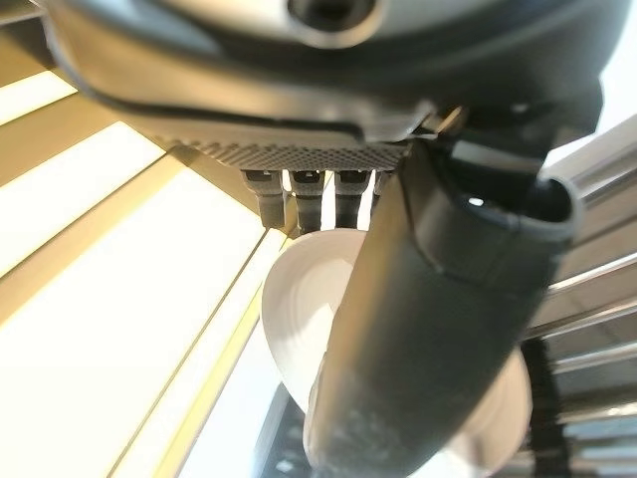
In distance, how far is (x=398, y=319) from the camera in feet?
0.207

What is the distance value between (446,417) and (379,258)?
4.6 cm

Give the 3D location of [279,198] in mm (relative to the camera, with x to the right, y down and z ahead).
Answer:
(-25, -25, 141)

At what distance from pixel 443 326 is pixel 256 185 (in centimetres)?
9.8

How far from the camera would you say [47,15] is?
4.3cm

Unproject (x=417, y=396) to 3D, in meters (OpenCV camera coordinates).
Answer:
(0.020, 0.034, 0.072)

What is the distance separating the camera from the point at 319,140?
0.209ft

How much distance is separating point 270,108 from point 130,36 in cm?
2.1

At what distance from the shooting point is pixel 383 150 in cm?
6.8

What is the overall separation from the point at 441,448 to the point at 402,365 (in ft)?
0.124

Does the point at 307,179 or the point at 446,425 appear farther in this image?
the point at 307,179

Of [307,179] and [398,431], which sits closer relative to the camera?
[398,431]

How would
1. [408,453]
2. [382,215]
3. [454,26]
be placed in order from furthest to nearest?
[408,453] > [382,215] > [454,26]

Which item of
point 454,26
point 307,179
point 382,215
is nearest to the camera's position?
point 454,26

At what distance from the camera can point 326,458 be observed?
0.095 m

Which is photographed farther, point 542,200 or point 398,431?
point 398,431

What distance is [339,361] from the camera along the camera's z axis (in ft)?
0.260

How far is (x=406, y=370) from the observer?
69mm

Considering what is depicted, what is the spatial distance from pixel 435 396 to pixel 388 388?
0.011 meters

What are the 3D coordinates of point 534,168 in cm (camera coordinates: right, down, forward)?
(3.7, -1.5, 5.6)

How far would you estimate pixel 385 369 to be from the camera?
0.070 metres

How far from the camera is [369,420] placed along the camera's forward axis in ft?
0.263
